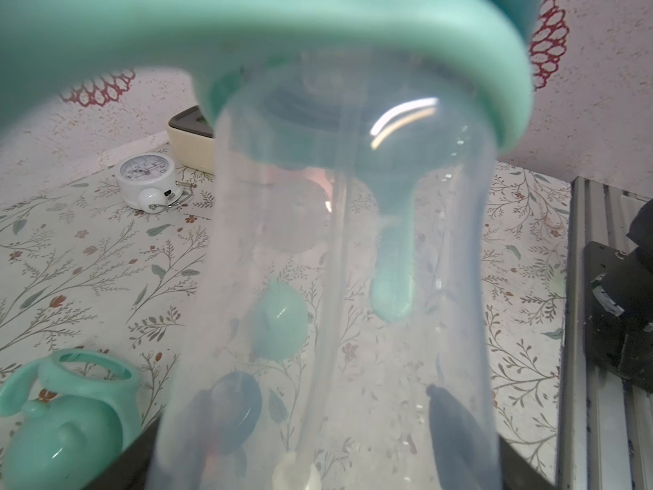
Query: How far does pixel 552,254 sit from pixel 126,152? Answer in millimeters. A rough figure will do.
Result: 740 millimetres.
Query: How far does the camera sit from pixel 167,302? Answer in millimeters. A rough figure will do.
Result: 307 millimetres.
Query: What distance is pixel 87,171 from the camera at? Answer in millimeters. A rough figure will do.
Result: 483 millimetres.
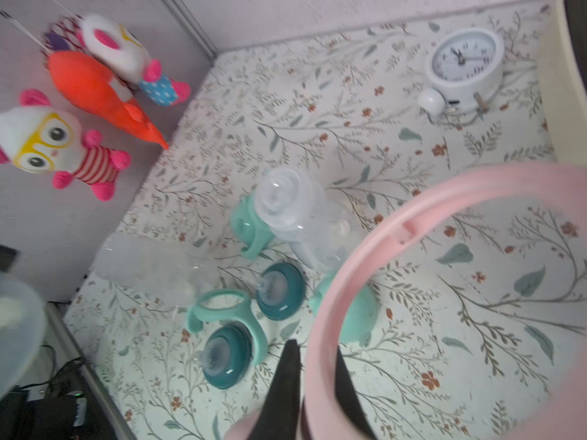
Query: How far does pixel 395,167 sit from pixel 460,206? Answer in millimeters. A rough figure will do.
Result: 248 millimetres.
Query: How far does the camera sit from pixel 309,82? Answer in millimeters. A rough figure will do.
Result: 469 millimetres.
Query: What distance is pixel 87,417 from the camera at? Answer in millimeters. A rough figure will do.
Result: 406 millimetres.
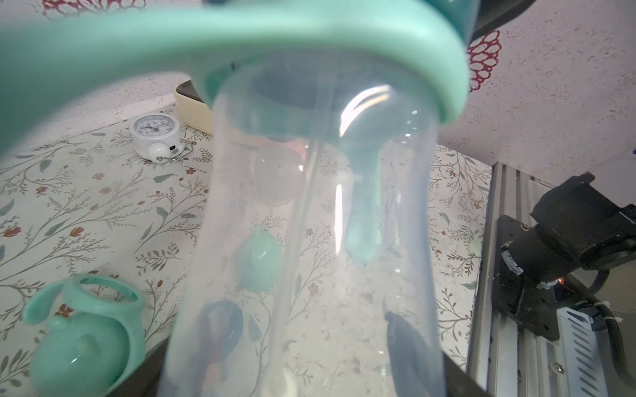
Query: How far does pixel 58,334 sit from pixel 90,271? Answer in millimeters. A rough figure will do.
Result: 103 millimetres.
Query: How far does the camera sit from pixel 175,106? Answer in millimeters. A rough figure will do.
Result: 535 millimetres.
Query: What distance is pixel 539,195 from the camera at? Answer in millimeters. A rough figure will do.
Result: 487 millimetres.
